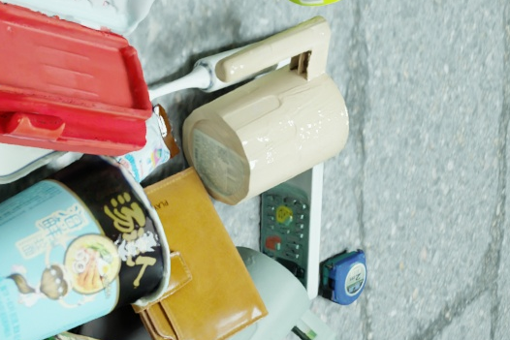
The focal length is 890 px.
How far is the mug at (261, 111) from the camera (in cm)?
67.8
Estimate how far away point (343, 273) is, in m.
0.900
